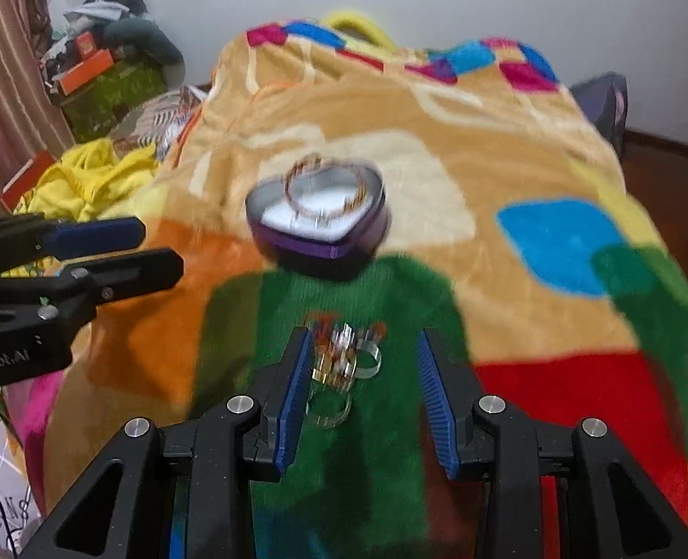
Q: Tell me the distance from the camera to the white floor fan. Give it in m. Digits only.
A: Not visible
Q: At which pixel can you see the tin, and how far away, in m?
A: (318, 221), 0.229 m
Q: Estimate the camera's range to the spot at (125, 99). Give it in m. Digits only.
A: 1.258
